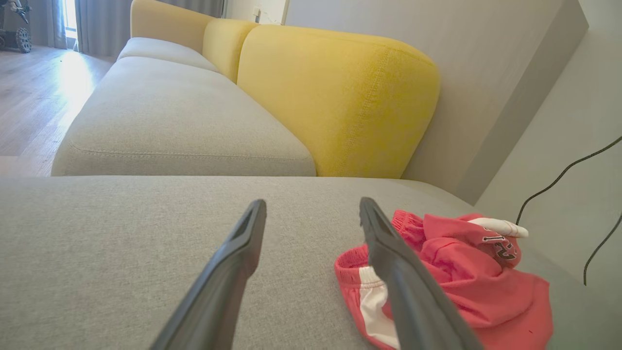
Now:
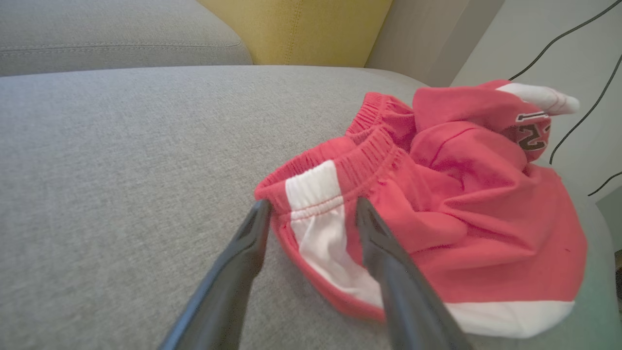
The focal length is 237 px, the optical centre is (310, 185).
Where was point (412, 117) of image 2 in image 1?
[423, 230]
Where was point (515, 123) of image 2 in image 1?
[483, 241]
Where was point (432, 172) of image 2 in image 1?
[432, 267]
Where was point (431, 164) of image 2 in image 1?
[433, 261]
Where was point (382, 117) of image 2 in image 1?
[405, 227]
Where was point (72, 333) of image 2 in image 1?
[256, 308]
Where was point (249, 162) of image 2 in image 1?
[323, 245]
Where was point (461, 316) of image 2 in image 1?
out of view
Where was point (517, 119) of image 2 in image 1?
[483, 240]
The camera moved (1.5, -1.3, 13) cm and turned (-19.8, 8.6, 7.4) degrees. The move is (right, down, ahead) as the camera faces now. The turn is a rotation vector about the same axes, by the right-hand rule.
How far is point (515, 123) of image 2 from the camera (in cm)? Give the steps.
In image 1: (483, 241)
Lens distortion: too large to triangulate
Depth ≈ 14.4 cm
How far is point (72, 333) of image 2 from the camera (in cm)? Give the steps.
In image 1: (256, 308)
Lens distortion: too large to triangulate
Depth ≈ 7.4 cm
